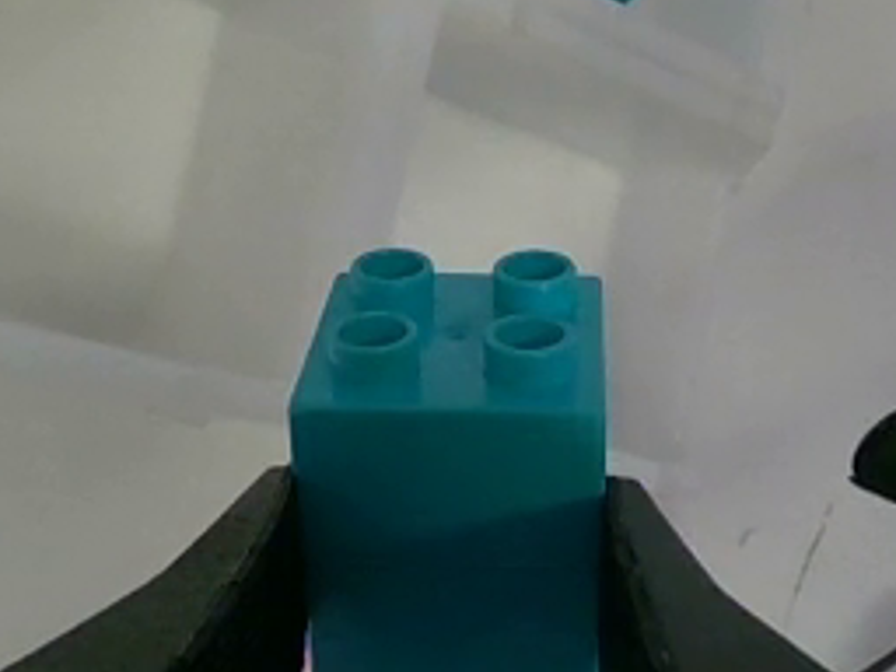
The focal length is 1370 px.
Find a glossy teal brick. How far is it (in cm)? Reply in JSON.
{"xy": [449, 411], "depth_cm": 13.0}
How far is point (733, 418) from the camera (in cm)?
54.4
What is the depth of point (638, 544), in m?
0.120
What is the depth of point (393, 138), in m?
0.334
